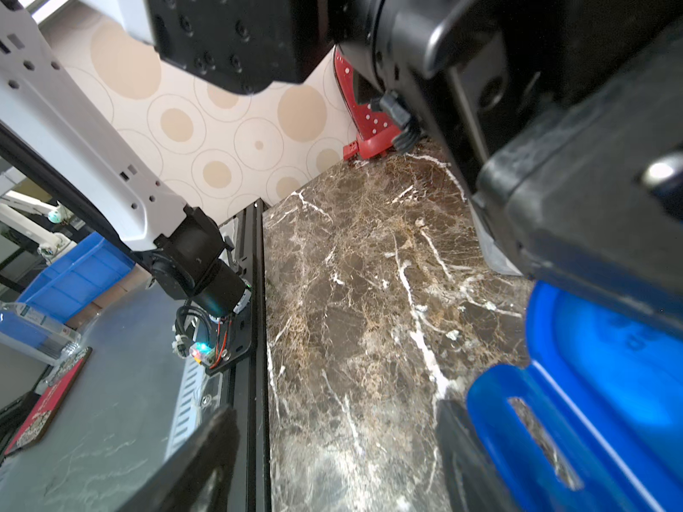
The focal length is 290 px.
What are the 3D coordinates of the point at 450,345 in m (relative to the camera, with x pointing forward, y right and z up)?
(0.244, 0.092, -0.070)

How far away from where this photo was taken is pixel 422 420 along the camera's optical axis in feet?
0.714

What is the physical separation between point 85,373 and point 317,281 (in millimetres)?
494

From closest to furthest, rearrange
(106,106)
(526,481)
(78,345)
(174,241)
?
1. (526,481)
2. (174,241)
3. (106,106)
4. (78,345)

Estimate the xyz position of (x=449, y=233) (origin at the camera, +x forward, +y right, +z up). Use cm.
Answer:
(32.5, 12.1, 2.4)

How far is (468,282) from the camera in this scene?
274 mm

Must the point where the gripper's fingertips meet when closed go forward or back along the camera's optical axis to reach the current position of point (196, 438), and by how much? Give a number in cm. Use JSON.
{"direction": "back", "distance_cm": 2.1}

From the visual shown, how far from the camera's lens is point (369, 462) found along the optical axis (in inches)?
8.49

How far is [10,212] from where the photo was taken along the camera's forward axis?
93.2 cm

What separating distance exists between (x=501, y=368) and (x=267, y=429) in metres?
0.256

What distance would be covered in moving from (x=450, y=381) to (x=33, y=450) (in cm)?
62.8

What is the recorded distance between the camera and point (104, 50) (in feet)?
1.565

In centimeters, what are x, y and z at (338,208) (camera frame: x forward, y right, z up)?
(47.5, -0.6, 7.3)

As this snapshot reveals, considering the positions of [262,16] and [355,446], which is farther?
[355,446]

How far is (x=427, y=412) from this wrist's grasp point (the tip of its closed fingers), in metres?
0.153

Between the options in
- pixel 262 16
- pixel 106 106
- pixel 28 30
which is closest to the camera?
pixel 262 16

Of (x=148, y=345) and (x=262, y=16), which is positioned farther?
(x=148, y=345)

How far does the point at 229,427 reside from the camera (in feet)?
0.290

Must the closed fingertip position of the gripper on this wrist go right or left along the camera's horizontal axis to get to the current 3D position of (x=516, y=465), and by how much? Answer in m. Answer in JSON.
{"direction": "right", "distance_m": 0.042}

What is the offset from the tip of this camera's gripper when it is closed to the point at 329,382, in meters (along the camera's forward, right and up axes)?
(0.179, -0.010, -0.063)

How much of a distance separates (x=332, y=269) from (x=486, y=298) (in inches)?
7.49

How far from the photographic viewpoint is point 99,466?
34.4 cm

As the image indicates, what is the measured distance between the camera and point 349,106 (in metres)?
0.479

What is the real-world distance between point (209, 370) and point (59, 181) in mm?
238

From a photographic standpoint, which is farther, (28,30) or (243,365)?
(243,365)

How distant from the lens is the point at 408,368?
0.814ft

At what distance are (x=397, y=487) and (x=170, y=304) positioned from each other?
497 mm
